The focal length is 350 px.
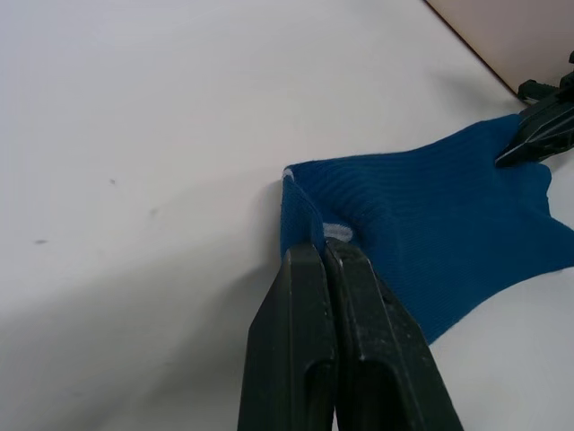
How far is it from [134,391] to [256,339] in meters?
0.058

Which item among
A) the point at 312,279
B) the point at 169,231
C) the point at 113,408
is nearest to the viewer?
the point at 312,279

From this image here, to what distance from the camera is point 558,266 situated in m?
0.173

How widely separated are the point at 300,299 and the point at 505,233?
142 millimetres

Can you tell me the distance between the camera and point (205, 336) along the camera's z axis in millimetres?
109

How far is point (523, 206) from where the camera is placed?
0.585ft

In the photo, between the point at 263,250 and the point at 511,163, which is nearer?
the point at 263,250

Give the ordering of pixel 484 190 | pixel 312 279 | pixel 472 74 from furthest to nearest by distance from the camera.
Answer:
pixel 472 74
pixel 484 190
pixel 312 279

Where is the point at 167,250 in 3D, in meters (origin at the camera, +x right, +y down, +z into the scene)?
(-0.041, 0.012, 0.121)

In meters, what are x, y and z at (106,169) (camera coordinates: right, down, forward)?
(-0.067, -0.017, 0.130)

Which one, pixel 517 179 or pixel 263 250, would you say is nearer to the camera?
pixel 263 250

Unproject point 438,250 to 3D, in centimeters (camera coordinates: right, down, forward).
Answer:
(6.0, 1.4, 13.8)

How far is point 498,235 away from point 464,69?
0.736ft

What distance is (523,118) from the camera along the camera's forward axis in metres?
0.217

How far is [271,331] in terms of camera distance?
0.202 feet

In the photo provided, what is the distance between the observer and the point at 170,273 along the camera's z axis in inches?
4.60

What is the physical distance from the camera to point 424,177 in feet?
0.518

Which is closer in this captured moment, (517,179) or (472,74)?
(517,179)

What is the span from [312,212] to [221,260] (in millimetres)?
40

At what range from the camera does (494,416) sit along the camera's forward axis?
0.131m

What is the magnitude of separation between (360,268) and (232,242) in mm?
65

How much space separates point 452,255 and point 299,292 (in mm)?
99

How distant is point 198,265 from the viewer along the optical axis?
121 mm
